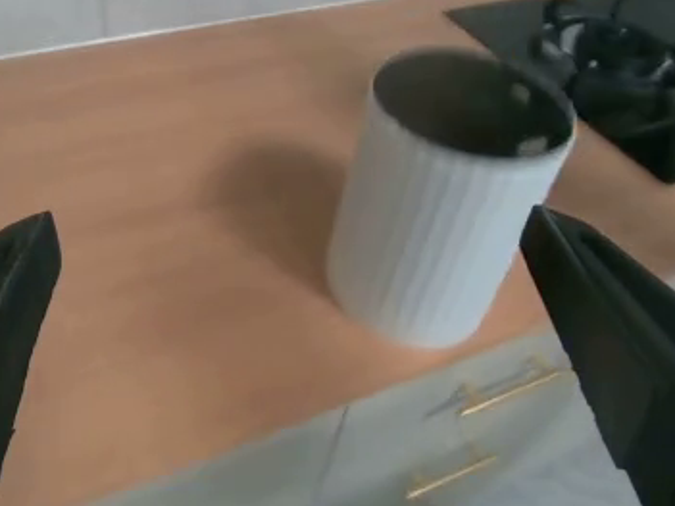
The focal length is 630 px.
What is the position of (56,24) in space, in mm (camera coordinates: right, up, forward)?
(-352, 289, 746)

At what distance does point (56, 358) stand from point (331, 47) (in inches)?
22.86

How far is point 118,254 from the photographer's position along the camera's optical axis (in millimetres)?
547

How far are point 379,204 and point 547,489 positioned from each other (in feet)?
3.614

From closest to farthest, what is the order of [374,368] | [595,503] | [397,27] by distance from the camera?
1. [374,368]
2. [397,27]
3. [595,503]

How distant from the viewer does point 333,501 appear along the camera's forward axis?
815 millimetres

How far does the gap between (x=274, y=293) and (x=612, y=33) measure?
0.738 metres

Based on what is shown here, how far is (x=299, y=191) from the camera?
0.648 m

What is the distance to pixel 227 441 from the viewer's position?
45.1 centimetres

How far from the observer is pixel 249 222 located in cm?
60.6

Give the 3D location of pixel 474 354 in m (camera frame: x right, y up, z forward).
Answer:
(0.114, -0.087, 0.552)

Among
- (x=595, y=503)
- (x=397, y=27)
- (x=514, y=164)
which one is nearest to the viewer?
(x=514, y=164)

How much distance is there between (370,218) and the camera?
18.91 inches

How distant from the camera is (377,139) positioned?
0.446 meters

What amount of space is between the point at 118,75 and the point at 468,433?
2.063ft

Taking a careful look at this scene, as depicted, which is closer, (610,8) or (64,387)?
(64,387)

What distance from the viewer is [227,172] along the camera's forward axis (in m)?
0.649

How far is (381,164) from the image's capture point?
0.448m

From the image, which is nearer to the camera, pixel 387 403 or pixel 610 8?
pixel 387 403

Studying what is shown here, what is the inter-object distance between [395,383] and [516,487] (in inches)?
37.46

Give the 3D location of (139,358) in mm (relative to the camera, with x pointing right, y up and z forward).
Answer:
(-157, -84, 480)

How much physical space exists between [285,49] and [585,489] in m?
1.102
